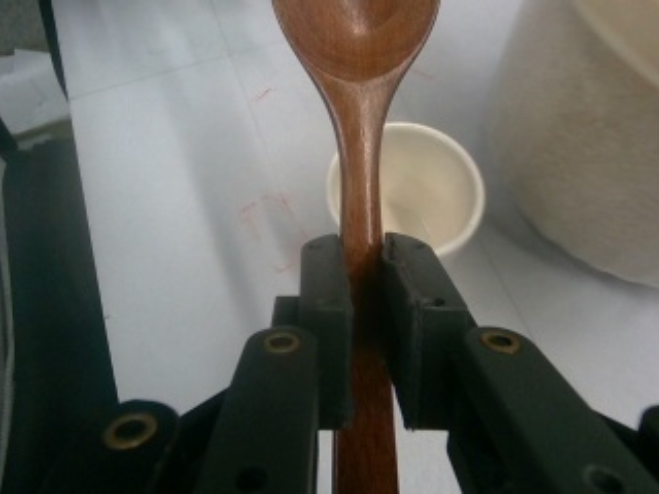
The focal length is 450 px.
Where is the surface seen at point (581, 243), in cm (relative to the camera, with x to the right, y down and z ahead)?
(11.6, -0.1, 20.7)

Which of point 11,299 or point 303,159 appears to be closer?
point 303,159

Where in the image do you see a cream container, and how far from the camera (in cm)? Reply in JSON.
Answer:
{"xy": [639, 155], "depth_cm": 15.1}

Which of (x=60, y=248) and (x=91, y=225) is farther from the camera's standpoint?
(x=60, y=248)

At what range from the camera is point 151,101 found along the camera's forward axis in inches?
10.98

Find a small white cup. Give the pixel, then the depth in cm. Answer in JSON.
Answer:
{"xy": [423, 190], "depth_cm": 21.7}

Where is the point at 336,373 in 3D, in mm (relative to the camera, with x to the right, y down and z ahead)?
(1, 21, 74)

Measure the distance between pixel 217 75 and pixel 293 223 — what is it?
0.118 metres

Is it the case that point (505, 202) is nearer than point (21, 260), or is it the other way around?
point (505, 202)

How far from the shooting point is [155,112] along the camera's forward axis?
276 millimetres

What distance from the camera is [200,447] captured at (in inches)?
2.52

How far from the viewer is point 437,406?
0.074 meters

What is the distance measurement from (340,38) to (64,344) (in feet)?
0.897

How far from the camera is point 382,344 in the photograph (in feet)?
0.294

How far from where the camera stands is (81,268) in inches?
11.65

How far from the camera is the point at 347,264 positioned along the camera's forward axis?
0.309 feet

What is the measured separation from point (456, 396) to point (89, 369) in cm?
26.7

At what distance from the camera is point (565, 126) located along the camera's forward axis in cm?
17.3

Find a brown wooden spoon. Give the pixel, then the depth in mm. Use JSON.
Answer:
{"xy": [359, 62], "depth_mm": 93}

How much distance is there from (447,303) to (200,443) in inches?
1.70
